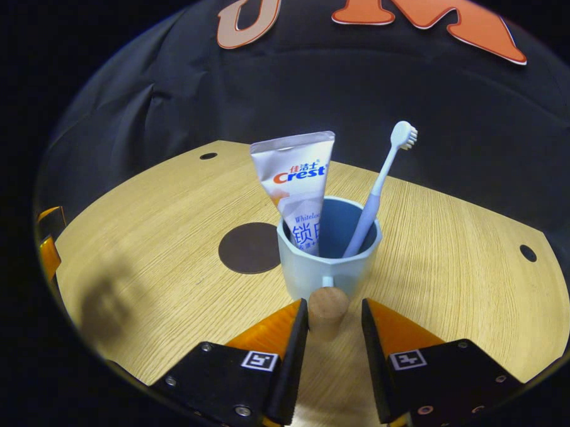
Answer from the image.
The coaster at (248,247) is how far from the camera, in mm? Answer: about 264 mm
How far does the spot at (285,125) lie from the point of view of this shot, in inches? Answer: about 19.6 in
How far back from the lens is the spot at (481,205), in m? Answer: about 0.283 m
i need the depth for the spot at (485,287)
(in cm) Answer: about 15.3 cm
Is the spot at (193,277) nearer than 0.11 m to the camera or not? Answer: no
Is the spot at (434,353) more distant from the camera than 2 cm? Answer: yes
